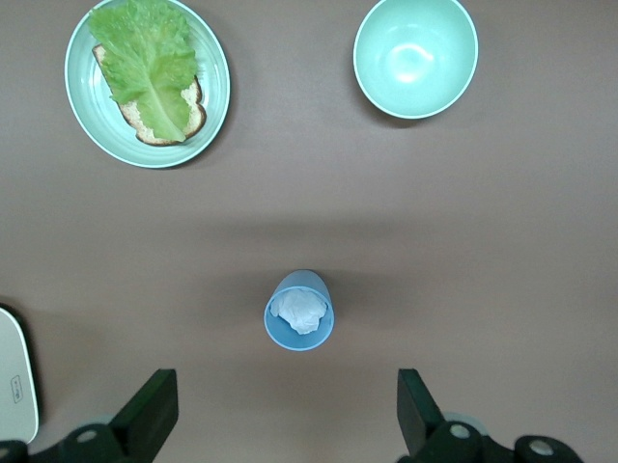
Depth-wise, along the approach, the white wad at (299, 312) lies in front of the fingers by 30.2 centimeters.
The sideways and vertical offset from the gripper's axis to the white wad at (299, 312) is 0.6 centimeters left and 6.0 centimeters down.
